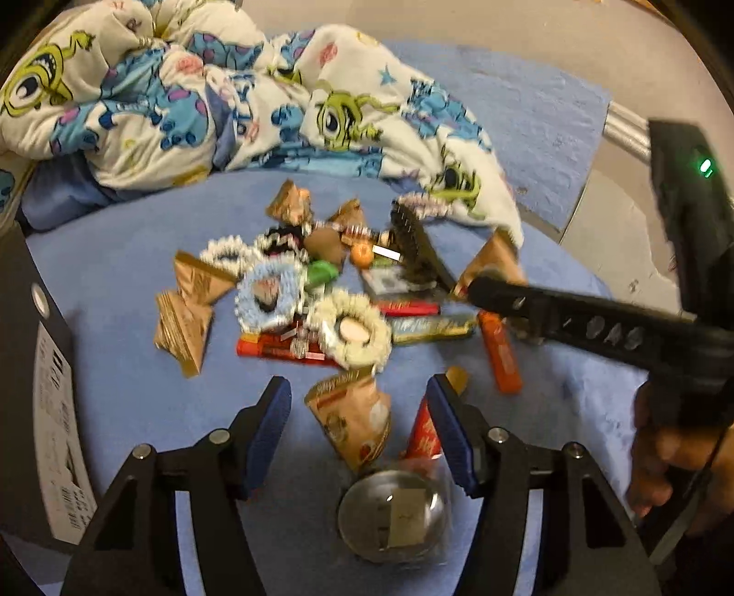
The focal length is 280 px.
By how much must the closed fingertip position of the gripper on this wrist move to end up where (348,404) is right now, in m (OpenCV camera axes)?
(-0.006, 0.016, 0.010)

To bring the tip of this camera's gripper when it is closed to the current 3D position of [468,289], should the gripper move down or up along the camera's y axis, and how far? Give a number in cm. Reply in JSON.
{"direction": "up", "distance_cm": 4.5}

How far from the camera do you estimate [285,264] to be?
197 mm

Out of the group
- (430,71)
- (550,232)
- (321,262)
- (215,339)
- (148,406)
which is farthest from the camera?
(430,71)

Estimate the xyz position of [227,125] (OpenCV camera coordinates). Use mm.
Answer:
(-243, -332, 396)

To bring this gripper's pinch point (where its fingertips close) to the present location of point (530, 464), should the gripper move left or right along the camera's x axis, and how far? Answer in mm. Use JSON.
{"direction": "right", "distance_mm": 49}

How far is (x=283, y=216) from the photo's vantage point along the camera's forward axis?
0.317 m

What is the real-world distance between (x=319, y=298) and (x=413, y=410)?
10.4 cm

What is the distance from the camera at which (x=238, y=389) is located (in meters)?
0.166

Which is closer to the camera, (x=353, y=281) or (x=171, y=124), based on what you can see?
(x=353, y=281)

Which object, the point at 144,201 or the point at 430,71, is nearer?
the point at 144,201

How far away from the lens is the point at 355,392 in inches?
5.53

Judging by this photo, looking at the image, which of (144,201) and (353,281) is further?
(144,201)

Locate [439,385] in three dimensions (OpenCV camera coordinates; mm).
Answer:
(30, 30, 101)

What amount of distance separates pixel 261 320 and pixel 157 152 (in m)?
0.398

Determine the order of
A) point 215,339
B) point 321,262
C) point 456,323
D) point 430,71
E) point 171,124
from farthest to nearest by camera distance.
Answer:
point 430,71 > point 171,124 > point 321,262 > point 456,323 > point 215,339

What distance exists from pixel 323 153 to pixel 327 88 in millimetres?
156

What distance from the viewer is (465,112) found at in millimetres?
527

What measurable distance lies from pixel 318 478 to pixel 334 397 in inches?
1.91

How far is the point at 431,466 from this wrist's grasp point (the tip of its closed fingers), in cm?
6.8

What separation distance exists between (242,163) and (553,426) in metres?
0.599

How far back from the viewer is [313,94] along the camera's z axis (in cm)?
45.2

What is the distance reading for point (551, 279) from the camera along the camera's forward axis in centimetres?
31.9

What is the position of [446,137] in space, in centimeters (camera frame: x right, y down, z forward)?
(14.9, -29.3, 40.8)

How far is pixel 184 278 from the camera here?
18.8 cm

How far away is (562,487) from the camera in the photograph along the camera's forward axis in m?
0.049

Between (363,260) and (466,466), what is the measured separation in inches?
8.95
